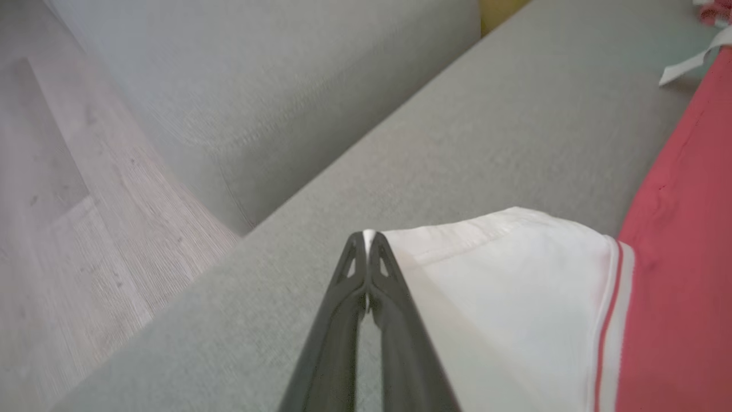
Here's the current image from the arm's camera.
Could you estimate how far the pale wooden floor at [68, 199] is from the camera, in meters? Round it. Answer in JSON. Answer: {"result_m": 0.76}
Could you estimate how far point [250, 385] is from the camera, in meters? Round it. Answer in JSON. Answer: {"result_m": 0.17}
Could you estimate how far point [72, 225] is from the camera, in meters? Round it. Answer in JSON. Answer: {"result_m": 0.72}
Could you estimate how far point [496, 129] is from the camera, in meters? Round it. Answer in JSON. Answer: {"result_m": 0.24}
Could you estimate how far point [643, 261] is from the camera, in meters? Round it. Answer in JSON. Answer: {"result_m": 0.16}
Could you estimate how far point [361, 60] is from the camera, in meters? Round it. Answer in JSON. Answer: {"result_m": 0.38}
